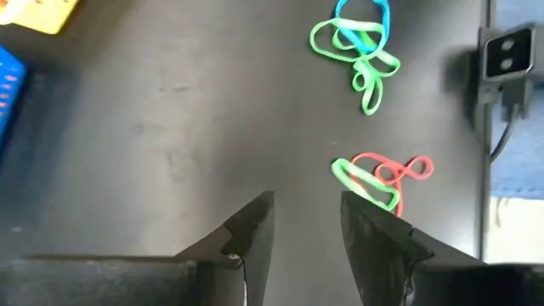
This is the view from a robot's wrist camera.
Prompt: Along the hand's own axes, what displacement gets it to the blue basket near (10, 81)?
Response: 207 millimeters to the left; 38 millimeters up; 112 millimeters forward

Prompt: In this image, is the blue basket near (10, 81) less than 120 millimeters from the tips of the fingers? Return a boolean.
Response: false

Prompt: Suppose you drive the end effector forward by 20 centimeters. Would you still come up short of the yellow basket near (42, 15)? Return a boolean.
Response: false

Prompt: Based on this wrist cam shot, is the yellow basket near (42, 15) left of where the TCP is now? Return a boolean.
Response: true

